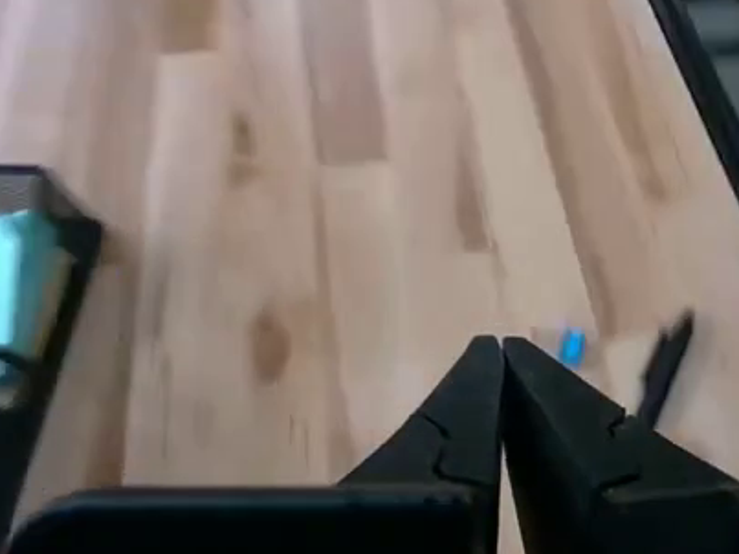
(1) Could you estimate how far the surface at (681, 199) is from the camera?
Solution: 29.6 centimetres
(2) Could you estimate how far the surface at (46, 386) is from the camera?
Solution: 28.9 centimetres
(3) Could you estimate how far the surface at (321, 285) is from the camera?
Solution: 30.2 centimetres
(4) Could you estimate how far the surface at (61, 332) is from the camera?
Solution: 29.9 centimetres
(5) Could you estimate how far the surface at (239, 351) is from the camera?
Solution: 29.2 centimetres
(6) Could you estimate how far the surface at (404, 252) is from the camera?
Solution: 30.4 centimetres
